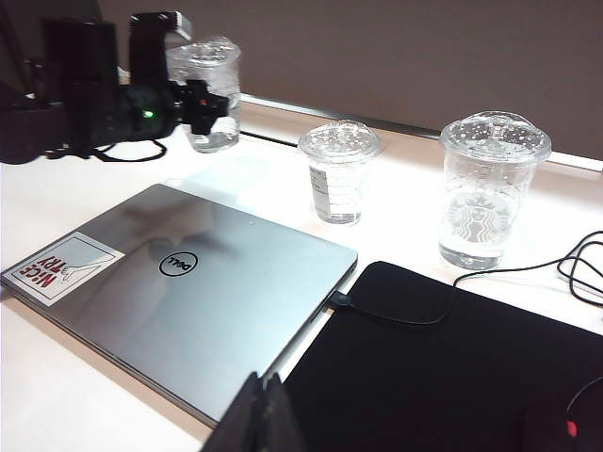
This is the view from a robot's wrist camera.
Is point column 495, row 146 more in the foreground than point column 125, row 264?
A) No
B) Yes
B) Yes

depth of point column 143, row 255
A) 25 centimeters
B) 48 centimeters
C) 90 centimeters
B) 48 centimeters

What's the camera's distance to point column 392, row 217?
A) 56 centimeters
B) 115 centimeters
A) 56 centimeters

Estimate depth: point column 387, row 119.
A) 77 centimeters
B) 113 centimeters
A) 77 centimeters

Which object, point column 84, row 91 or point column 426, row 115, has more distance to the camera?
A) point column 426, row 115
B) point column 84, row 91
A) point column 426, row 115

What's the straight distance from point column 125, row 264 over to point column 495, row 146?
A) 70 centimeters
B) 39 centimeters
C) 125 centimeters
B) 39 centimeters

